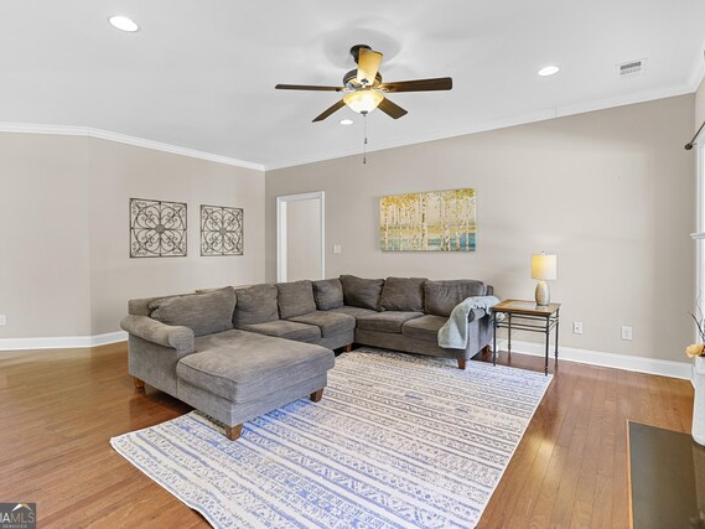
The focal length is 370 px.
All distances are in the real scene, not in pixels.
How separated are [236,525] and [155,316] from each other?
195cm

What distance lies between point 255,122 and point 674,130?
4194 millimetres

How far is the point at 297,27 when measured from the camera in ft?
8.11

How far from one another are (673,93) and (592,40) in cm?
143

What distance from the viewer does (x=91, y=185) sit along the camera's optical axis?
4584 mm

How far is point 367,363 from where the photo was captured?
387 cm

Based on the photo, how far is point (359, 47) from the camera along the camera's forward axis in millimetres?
2646

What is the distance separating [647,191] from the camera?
3.49 m

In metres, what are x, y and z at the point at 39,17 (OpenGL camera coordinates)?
(-2.01, 1.58, -2.39)

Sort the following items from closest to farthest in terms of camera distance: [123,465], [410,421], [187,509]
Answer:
1. [187,509]
2. [123,465]
3. [410,421]

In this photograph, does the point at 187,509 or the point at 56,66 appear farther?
the point at 56,66

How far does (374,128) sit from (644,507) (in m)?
4.19

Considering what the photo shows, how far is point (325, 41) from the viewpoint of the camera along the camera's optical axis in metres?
2.64

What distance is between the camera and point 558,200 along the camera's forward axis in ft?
12.9

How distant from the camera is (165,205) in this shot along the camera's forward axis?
526cm

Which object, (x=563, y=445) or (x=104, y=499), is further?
(x=563, y=445)

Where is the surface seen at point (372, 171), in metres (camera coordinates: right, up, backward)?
(0.29, 1.34, -5.33)

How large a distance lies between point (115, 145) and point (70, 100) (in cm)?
110

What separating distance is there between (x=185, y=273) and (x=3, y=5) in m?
3.68

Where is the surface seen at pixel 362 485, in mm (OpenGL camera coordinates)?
(52, -1139, -1913)

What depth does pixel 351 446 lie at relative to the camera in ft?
7.45

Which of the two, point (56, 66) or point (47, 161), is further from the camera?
point (47, 161)

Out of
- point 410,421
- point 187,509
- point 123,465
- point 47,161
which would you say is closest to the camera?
point 187,509
